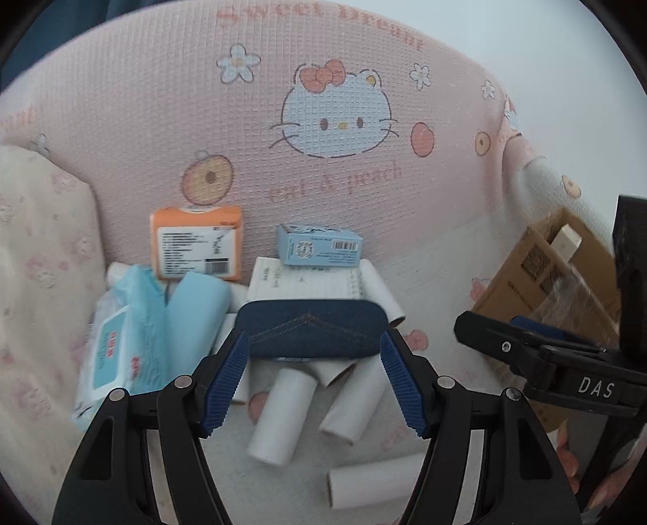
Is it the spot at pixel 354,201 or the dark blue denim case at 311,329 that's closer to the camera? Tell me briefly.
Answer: The dark blue denim case at 311,329, it seems.
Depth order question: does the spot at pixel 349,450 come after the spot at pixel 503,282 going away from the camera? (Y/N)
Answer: N
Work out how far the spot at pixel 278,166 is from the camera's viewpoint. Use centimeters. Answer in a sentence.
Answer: Its depth is about 30.8 centimeters.
